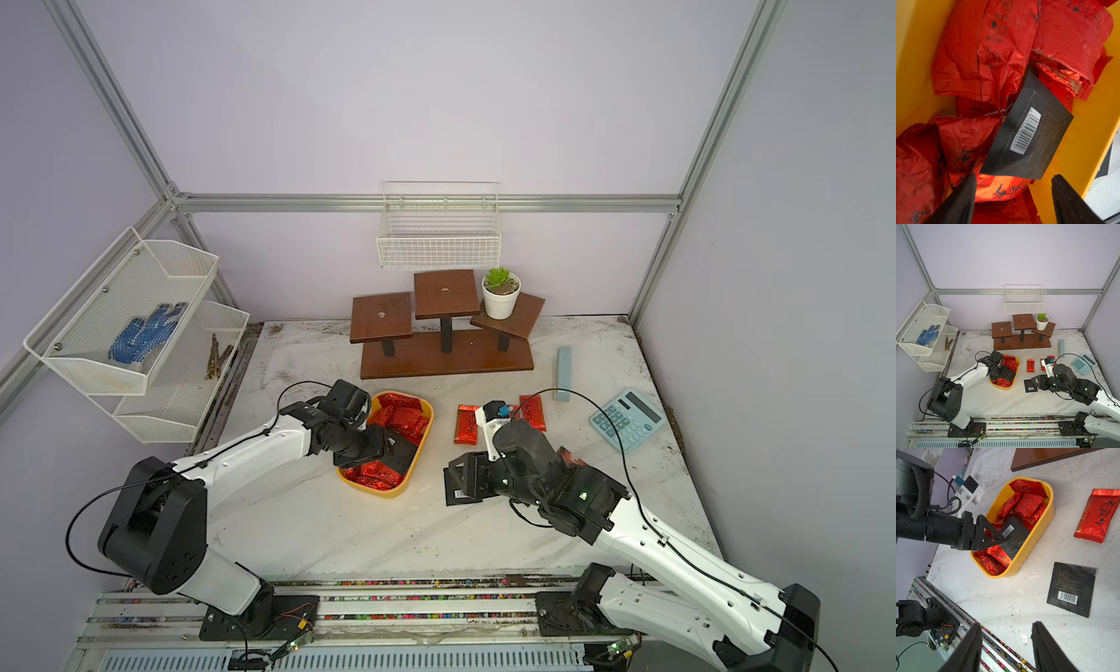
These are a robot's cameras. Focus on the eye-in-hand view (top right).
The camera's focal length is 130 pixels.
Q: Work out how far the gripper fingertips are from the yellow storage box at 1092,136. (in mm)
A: My estimate: 86 millimetres.
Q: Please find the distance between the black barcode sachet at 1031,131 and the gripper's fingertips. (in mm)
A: The black barcode sachet at 1031,131 is 37 millimetres away.
